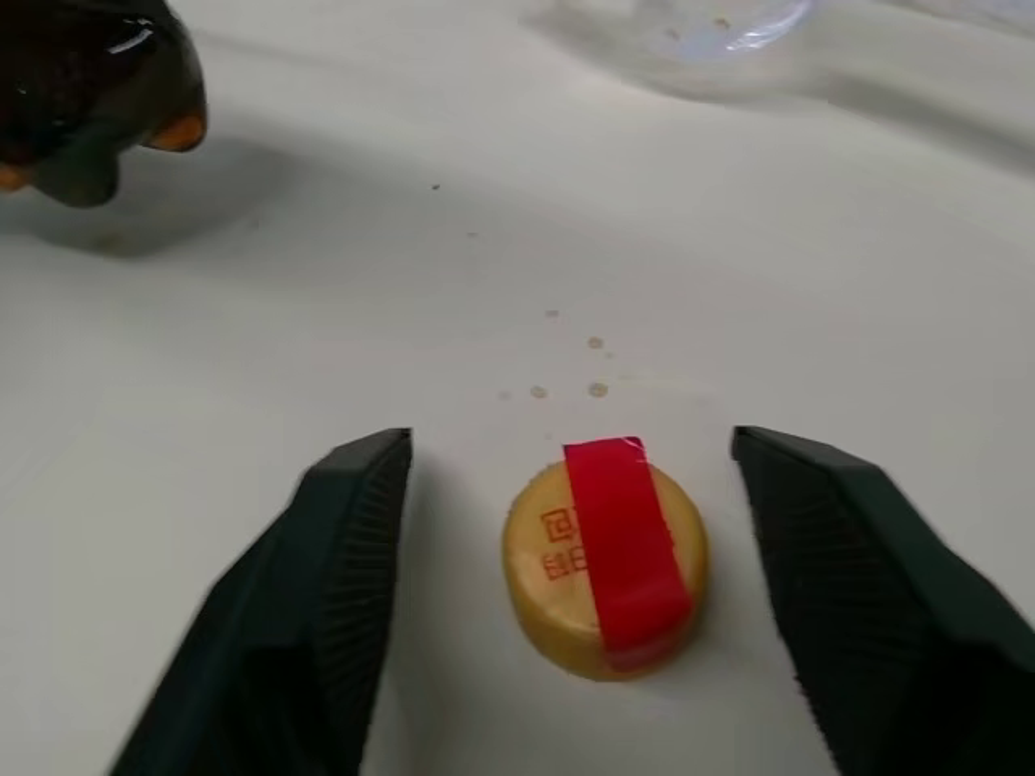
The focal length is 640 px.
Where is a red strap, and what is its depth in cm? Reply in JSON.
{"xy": [641, 597], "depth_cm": 8.5}
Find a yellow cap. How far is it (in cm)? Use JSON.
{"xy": [544, 558], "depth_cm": 9.1}
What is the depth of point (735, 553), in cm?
10.3
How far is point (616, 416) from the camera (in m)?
0.12
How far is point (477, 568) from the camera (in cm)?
10.3
